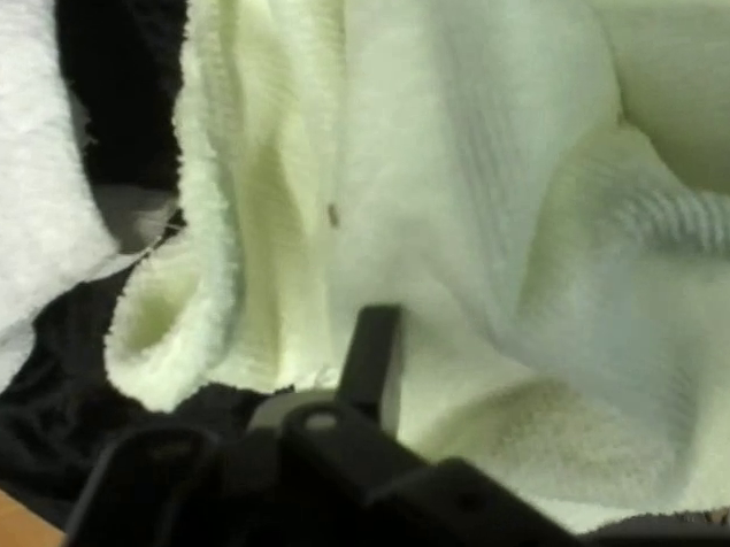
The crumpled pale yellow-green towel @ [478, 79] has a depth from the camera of 138 mm.
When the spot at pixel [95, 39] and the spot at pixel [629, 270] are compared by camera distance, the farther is the spot at pixel [95, 39].
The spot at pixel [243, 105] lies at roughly 164 mm from the camera.
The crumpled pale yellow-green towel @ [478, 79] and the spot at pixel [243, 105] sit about 49 mm from each other.
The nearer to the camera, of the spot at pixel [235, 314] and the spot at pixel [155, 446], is the spot at pixel [155, 446].
